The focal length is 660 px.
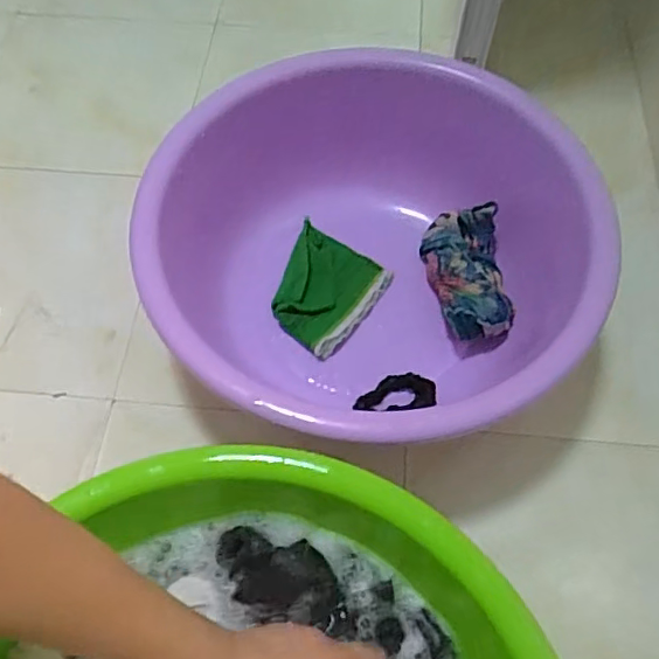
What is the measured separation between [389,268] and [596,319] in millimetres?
279

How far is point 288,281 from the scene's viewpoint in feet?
2.385

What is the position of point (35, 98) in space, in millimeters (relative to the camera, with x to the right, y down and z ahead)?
(-402, -316, 902)

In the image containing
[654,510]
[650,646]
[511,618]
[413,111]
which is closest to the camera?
[511,618]

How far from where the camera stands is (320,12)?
1.009 m

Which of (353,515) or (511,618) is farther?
(353,515)

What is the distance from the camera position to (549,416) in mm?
654

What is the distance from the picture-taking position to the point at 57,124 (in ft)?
2.858

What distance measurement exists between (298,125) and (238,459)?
15.47 inches

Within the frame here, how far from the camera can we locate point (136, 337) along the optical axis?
25.82 inches

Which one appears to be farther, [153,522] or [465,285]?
[465,285]

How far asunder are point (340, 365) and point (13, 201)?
0.454 metres

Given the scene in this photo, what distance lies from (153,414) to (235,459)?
216 mm

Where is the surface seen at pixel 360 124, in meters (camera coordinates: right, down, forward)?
(0.034, -0.224, 0.719)

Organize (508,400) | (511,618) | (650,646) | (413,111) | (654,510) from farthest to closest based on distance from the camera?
(413,111) → (654,510) → (650,646) → (508,400) → (511,618)

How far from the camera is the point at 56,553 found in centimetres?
33.7

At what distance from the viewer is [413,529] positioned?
46.1cm

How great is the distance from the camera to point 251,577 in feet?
1.637

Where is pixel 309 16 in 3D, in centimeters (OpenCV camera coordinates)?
(-3.1, -47.8, 100.9)

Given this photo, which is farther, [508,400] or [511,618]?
[508,400]

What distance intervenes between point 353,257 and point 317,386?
0.157 m

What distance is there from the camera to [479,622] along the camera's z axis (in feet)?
1.692

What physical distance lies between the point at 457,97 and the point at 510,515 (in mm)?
423
